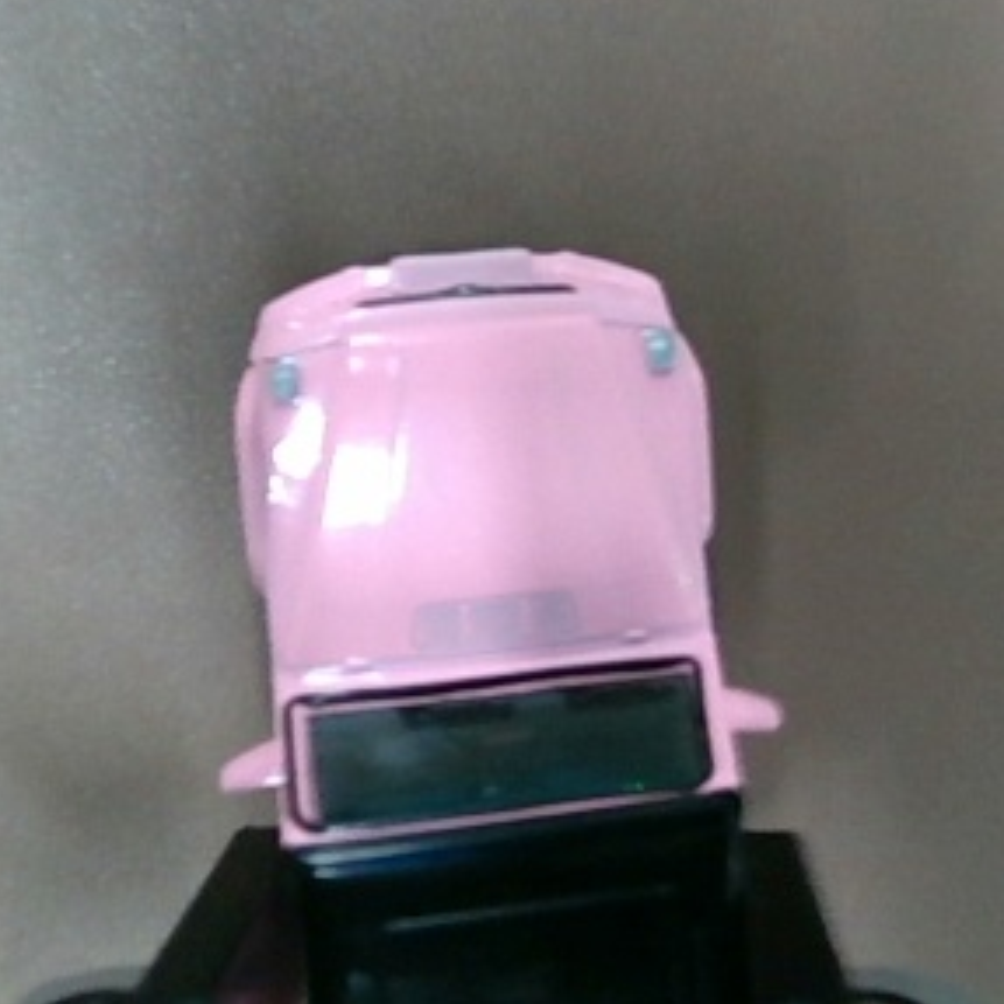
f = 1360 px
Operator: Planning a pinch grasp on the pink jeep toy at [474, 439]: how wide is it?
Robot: I'd estimate 4.8 centimetres.
